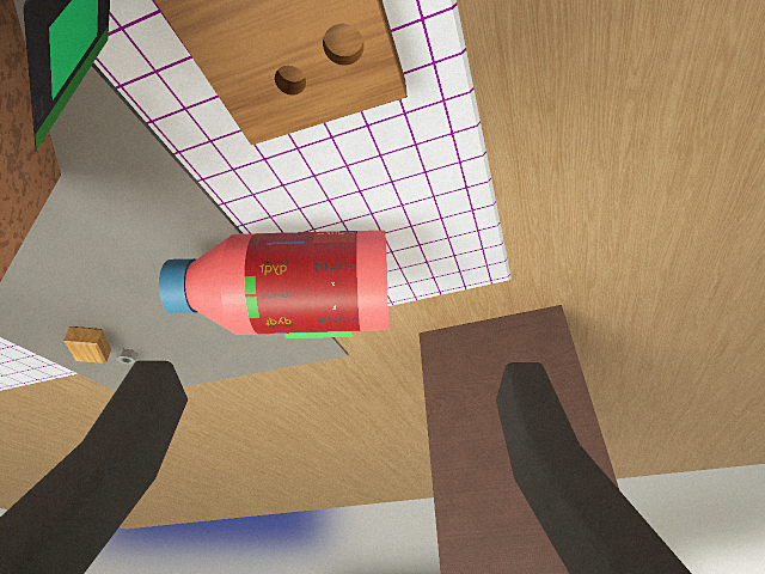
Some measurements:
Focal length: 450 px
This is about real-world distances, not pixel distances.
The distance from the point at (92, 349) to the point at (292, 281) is 0.21 meters.
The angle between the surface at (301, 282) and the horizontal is 53°.
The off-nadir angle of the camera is 54°.
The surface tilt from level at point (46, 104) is 90°.
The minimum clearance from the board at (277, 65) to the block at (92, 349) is 0.22 meters.
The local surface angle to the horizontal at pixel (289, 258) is 80°.
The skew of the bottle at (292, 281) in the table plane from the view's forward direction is 89°.
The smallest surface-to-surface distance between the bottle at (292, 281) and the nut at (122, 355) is 0.14 meters.
